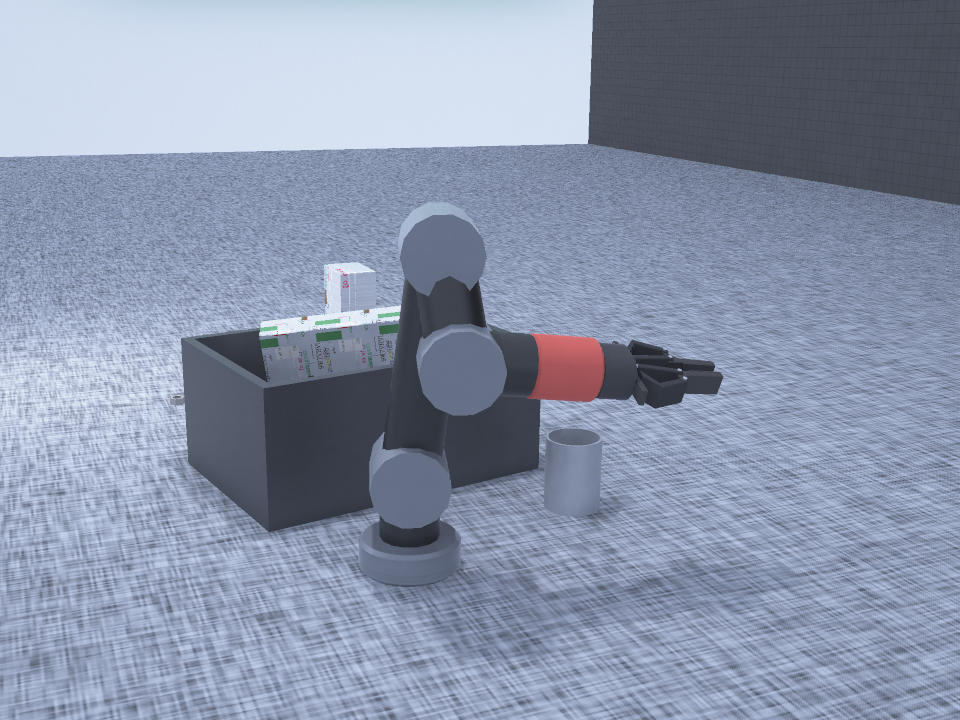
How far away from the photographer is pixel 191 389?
1431 mm

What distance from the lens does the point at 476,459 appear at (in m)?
1.419

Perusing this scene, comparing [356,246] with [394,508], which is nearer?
[394,508]

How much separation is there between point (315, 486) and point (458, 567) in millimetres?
214

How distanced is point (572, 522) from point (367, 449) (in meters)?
0.254

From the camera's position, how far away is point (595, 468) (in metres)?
1.324

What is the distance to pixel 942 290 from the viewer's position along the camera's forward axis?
263.4 centimetres

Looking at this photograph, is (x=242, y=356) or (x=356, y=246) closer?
(x=242, y=356)

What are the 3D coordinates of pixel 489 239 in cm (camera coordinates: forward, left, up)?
(326.2, -2.7, 34.8)

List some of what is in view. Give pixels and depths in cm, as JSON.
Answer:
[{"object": "mug", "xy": [572, 471], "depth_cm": 131.4}]

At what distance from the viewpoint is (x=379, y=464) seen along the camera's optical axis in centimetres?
112.7

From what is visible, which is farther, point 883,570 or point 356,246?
point 356,246

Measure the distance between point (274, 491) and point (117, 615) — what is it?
0.781 feet

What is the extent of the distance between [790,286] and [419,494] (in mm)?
1748

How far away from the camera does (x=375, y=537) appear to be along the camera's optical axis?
118.2 centimetres

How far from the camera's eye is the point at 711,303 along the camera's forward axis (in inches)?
97.13

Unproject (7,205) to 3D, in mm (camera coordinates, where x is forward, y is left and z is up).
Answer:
(3825, 1602, 524)

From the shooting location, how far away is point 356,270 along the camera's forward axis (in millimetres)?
1853
